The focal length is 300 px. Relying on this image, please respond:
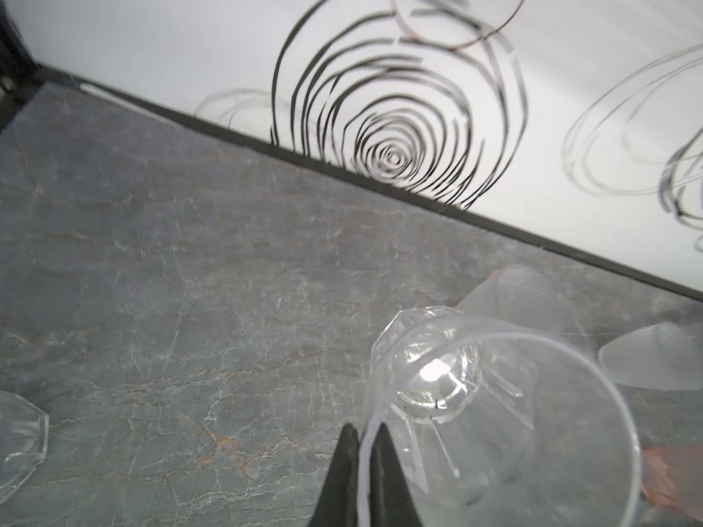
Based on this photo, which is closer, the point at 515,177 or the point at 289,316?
the point at 289,316

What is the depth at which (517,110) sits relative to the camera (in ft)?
1.087

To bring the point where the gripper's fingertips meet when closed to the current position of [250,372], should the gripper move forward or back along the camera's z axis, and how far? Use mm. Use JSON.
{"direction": "forward", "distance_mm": 178}

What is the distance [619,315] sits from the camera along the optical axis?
439mm

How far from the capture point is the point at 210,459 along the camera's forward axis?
0.239 metres

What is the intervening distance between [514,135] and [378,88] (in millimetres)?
176

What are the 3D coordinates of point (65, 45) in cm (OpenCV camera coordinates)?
(-30.9, -22.2, 34.1)

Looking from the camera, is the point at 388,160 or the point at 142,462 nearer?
the point at 142,462

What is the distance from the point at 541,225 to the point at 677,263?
0.906 ft

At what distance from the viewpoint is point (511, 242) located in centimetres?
43.2

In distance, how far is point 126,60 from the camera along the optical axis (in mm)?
347

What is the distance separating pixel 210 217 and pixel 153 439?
7.54 inches

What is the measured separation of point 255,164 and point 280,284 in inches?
5.67

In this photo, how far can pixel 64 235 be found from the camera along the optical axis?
0.274m

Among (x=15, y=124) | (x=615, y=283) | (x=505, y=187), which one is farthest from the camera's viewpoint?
(x=615, y=283)

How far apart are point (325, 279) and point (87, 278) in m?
0.208

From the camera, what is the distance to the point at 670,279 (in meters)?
0.534

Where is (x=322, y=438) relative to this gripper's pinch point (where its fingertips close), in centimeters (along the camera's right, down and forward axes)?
(-3.0, 9.5, 17.3)

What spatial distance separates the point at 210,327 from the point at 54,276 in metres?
0.129

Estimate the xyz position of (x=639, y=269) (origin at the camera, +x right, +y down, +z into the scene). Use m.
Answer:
(0.539, 0.011, 0.524)

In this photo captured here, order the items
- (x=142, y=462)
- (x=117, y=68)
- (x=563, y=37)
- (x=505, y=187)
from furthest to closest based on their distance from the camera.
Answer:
1. (x=505, y=187)
2. (x=117, y=68)
3. (x=563, y=37)
4. (x=142, y=462)

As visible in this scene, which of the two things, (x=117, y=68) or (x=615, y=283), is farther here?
(x=615, y=283)

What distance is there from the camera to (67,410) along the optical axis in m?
0.229

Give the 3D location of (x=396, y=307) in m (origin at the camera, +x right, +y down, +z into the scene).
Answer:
(0.053, 0.047, 0.337)

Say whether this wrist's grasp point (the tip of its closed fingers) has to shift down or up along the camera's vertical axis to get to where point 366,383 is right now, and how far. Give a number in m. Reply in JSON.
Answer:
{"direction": "down", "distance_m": 0.060}

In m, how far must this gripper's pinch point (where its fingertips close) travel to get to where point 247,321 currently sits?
0.220

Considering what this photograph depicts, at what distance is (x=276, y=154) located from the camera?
38.1 cm
